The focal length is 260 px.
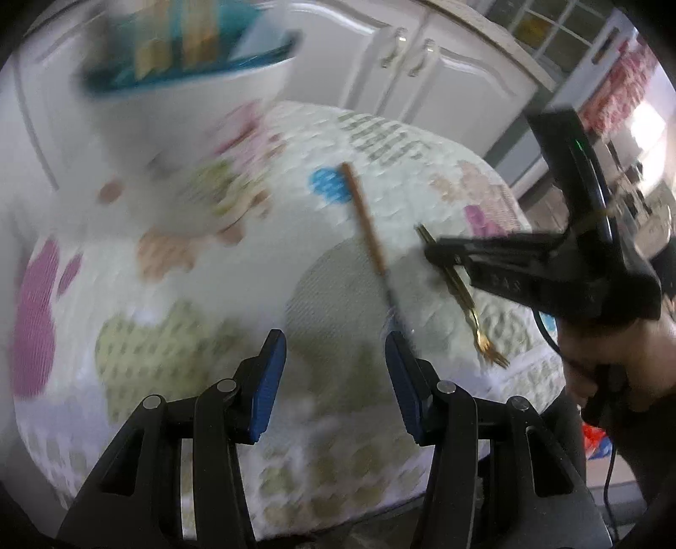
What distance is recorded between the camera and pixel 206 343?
13.3cm

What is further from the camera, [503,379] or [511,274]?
[503,379]

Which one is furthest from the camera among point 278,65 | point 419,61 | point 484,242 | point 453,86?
point 453,86

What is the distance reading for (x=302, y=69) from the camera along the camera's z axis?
397 millimetres

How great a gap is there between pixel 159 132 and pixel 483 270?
15.6 cm

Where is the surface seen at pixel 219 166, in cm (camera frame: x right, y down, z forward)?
(-5.7, -5.4, 11.2)

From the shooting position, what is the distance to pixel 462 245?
0.524 ft

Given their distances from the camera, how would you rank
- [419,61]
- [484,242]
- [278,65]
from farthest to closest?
[419,61], [484,242], [278,65]

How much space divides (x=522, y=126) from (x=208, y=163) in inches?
35.26

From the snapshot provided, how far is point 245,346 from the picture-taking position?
5.48 inches

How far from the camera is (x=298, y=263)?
174 millimetres

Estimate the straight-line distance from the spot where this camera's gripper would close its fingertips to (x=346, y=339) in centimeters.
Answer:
2.9

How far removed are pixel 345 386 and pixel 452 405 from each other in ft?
0.282

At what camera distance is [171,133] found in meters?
0.077

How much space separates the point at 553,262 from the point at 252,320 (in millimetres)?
161

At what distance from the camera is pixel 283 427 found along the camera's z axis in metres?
0.124

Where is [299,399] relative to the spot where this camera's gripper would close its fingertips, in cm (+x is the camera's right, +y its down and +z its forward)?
(-1.9, 3.4, 0.3)

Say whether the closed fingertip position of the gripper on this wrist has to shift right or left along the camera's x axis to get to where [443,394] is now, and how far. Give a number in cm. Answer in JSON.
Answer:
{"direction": "right", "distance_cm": 3.6}

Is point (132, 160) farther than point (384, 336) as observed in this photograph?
No

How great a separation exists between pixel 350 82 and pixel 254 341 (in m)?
0.549

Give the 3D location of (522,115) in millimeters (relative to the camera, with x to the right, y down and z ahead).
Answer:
(584, -497, 532)

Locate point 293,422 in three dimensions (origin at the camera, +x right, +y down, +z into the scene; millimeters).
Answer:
(-23, 81, 127)

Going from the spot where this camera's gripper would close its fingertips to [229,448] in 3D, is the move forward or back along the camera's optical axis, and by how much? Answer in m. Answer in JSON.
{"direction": "back", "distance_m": 0.077}

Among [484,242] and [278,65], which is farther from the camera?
[484,242]

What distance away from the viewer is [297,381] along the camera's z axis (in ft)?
0.454

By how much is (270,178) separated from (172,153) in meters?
0.120

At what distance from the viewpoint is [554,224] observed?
1.067m
